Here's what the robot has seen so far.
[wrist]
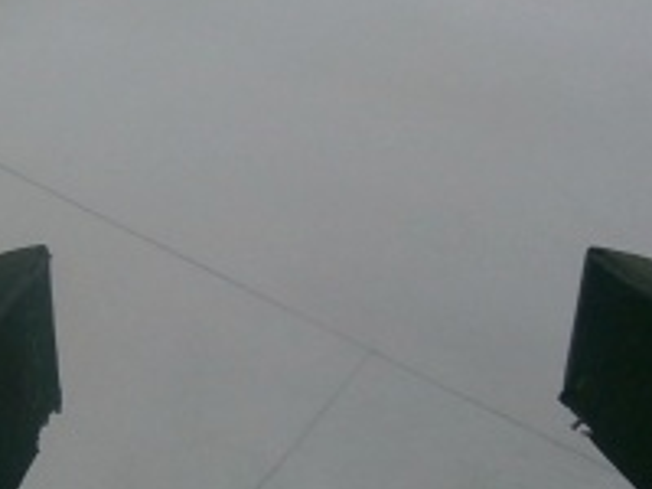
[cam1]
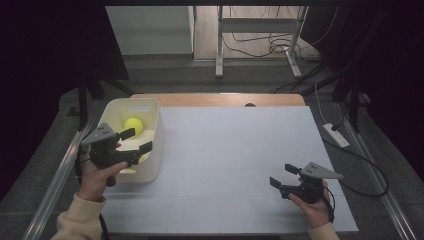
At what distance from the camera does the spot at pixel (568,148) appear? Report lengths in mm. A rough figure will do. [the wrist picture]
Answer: 254 mm
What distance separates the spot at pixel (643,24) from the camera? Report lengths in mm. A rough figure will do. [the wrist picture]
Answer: 311 mm
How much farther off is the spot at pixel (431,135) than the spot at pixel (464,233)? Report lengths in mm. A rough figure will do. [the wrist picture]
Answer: 38 mm
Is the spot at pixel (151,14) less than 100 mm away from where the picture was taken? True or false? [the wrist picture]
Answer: false
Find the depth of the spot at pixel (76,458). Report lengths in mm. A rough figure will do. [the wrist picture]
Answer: 175 mm
